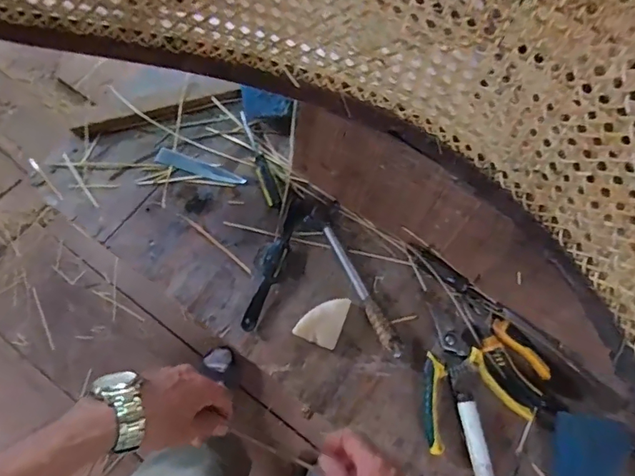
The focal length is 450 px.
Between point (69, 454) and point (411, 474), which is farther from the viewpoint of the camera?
point (411, 474)

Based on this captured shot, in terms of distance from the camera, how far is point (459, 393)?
58.0 centimetres

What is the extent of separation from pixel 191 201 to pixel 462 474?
0.523 m

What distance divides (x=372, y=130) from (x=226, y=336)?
0.333m

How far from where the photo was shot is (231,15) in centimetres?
47.8

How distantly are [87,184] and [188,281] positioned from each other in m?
0.225

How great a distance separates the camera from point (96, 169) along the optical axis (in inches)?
27.32

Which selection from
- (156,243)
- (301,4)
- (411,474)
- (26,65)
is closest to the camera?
(301,4)

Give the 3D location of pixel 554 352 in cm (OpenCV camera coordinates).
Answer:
(31.6, 15.2, 60.3)

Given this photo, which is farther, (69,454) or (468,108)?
(468,108)

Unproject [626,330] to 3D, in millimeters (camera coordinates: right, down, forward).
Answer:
(278, 84, 408)

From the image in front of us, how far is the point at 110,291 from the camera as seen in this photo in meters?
1.360

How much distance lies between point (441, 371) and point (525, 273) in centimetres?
16.2

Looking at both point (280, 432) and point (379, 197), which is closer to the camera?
point (379, 197)

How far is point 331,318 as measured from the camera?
0.603 meters

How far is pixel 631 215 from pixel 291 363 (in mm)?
415

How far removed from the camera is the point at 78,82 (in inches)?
63.26

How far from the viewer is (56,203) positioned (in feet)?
2.179

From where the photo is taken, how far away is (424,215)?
1.935 ft

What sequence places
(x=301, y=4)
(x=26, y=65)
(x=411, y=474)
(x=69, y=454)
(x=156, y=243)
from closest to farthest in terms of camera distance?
(x=69, y=454) → (x=301, y=4) → (x=411, y=474) → (x=156, y=243) → (x=26, y=65)

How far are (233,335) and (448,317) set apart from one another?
29.5cm

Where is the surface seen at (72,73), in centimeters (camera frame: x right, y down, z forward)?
(-86.0, -57.7, 158.5)

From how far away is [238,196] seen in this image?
0.679 meters
